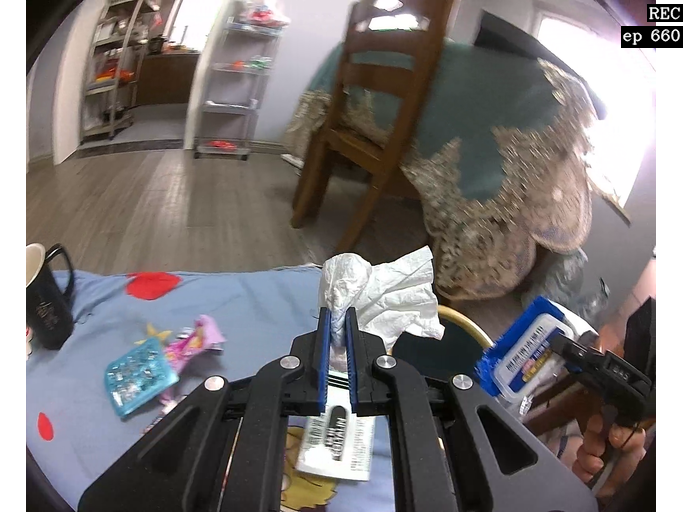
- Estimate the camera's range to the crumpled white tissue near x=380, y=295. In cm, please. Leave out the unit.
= 14.6
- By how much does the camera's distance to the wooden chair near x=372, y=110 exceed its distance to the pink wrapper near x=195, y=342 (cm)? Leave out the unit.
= 33.9
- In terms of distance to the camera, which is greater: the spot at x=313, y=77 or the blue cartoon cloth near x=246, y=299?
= spot at x=313, y=77
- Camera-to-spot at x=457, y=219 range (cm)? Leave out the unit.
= 38.5
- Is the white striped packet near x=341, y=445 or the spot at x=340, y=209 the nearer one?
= white striped packet near x=341, y=445
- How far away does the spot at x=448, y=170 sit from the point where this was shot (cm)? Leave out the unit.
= 39.7
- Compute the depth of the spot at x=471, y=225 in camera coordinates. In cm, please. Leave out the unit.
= 35.7
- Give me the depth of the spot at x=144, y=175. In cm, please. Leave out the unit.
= 87.9
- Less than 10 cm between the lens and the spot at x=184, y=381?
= no
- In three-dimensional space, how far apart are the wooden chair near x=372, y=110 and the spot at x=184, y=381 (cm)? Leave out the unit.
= 67.8
